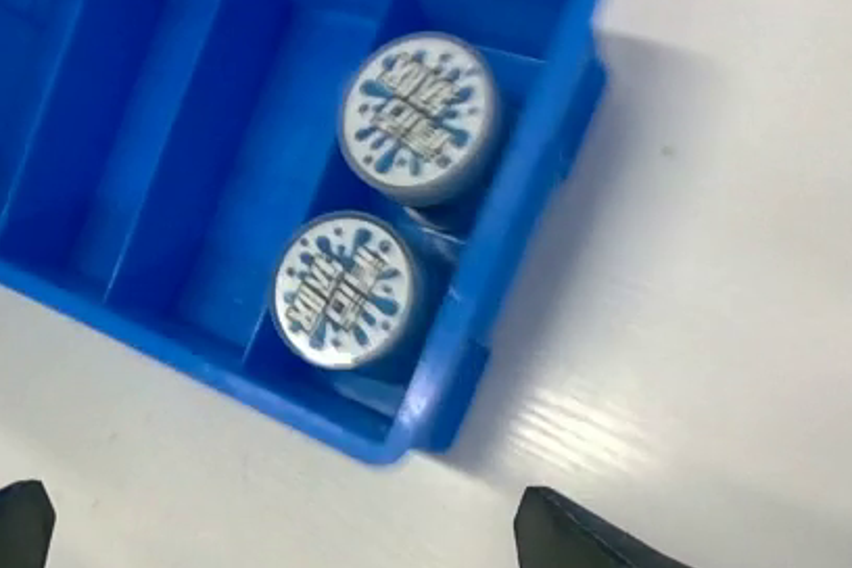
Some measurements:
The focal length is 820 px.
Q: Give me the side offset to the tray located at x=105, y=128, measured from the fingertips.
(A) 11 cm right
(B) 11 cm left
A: (B)
